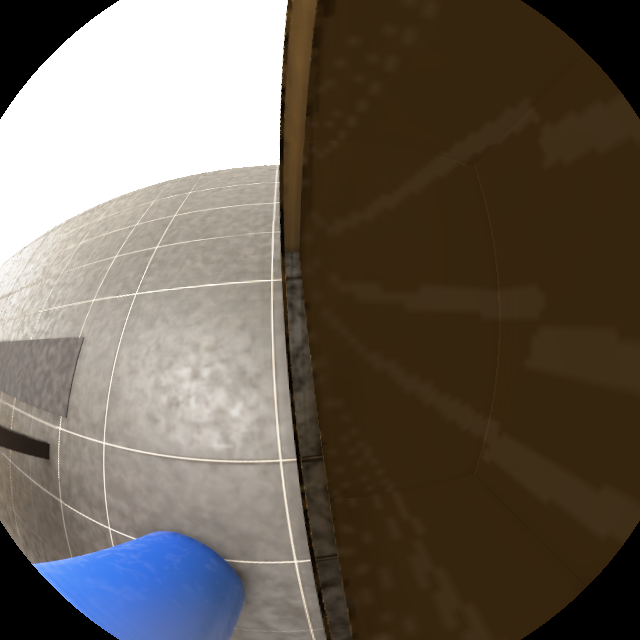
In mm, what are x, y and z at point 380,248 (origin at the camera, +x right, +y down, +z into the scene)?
(38, -45, 136)

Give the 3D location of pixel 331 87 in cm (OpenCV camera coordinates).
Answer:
(1.5, -30.5, 18.6)

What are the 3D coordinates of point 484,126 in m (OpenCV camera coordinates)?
(0.051, -0.060, 0.039)

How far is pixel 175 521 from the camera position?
1.146 ft

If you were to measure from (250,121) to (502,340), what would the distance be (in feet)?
8.145

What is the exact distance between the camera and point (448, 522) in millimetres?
61

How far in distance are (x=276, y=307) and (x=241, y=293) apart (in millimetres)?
144

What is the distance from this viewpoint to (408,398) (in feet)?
0.363

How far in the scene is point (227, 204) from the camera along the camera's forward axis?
1.106 meters

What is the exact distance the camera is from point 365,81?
102 millimetres

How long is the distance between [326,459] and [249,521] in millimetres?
273

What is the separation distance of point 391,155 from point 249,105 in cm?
236.2

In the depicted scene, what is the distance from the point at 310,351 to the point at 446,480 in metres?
0.599

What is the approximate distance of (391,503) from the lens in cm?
12.1

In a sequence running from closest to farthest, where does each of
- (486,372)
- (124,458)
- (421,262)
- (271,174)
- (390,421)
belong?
(486,372)
(421,262)
(390,421)
(124,458)
(271,174)

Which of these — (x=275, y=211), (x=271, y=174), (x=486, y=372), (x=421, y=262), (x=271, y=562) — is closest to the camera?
(x=486, y=372)

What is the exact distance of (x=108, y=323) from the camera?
64.1 cm

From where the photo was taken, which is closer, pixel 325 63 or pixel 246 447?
pixel 325 63

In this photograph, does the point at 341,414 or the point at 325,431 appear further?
the point at 325,431

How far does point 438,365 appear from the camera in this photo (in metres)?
0.085

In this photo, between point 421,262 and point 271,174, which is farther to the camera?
point 271,174

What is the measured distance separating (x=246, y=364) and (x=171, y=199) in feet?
4.393

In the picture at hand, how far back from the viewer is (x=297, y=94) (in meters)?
0.394
